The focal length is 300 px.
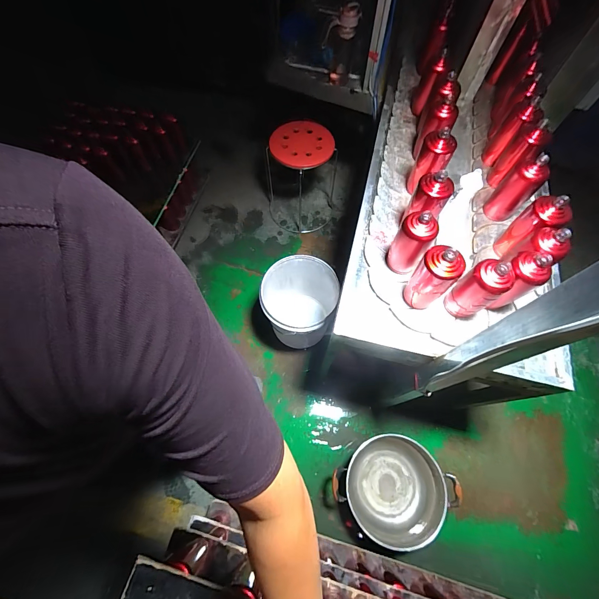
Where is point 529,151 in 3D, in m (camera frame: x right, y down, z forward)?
(0.626, -0.403, 0.821)

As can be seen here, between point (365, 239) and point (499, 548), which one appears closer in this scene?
point (365, 239)

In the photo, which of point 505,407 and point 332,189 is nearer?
point 505,407

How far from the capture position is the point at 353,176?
1736 millimetres

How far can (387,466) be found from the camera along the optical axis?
3.765 feet

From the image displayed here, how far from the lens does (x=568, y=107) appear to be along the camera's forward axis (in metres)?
1.151

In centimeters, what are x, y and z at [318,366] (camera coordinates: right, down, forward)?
(8.6, 29.7, 133.9)

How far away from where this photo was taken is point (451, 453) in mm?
1292

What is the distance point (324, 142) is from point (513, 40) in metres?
0.748

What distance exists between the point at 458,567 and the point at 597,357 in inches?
45.43

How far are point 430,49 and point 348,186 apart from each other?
2.411 feet

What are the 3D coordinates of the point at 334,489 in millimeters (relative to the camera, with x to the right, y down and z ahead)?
(120, 649, 1029)

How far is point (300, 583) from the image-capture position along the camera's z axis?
0.278m

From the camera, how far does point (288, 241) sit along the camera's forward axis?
171.9 cm

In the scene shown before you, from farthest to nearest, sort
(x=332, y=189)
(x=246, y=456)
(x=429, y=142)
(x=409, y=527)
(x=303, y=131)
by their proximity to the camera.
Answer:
1. (x=332, y=189)
2. (x=303, y=131)
3. (x=409, y=527)
4. (x=429, y=142)
5. (x=246, y=456)

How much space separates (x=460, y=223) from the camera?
0.872 metres

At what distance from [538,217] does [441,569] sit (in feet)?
3.838

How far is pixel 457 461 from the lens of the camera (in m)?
1.267

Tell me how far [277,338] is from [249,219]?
0.753 m

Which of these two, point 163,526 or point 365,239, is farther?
point 163,526

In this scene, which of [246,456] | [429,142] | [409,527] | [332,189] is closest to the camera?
[246,456]

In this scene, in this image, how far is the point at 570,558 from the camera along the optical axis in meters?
1.121

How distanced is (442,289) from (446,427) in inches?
33.07
